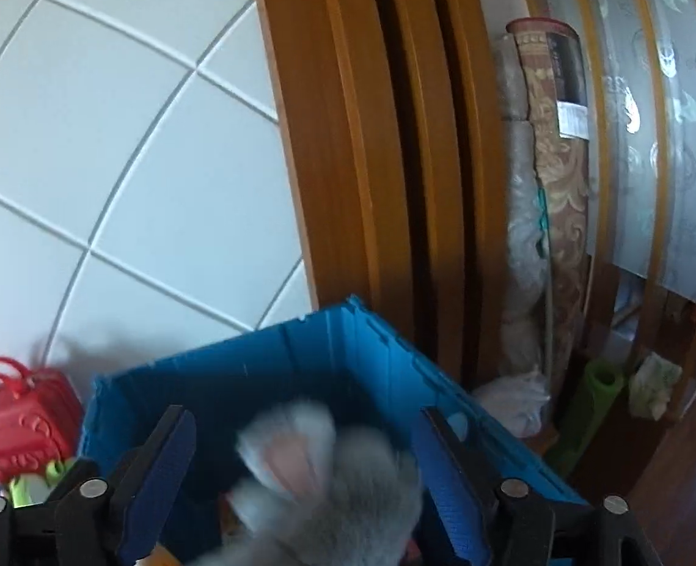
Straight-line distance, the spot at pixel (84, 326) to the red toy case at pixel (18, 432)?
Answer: I'd say 0.285 meters.
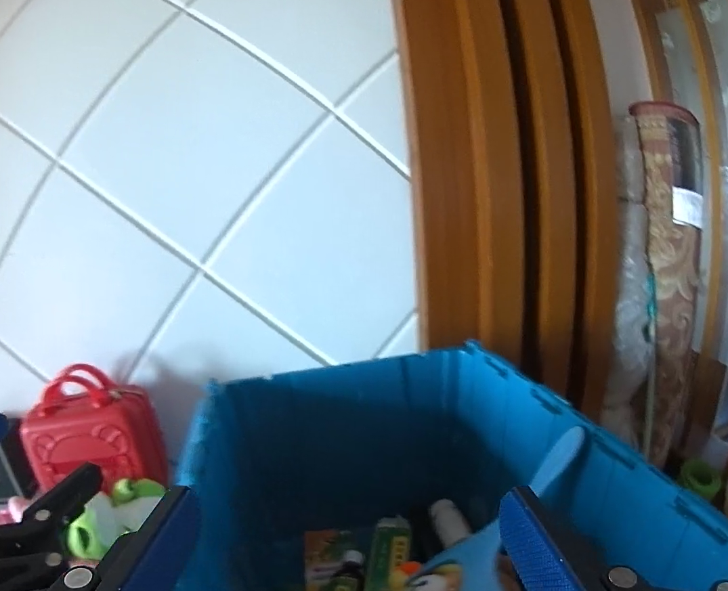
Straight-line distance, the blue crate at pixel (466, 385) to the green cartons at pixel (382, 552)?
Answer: I'd say 0.280 meters.
